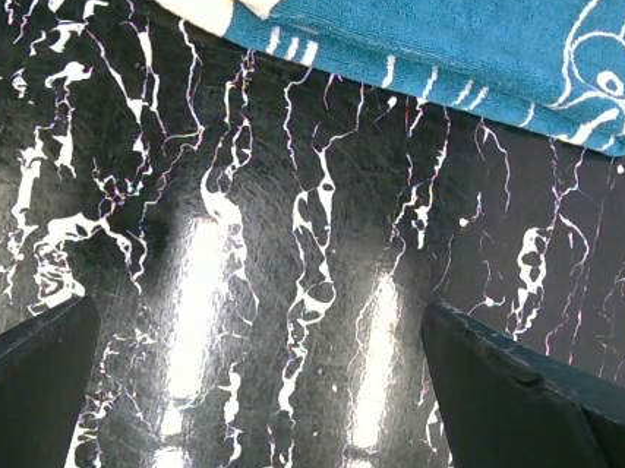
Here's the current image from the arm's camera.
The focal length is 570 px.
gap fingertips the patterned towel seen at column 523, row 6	294mm
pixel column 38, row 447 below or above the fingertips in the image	below
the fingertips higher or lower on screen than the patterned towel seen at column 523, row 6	lower
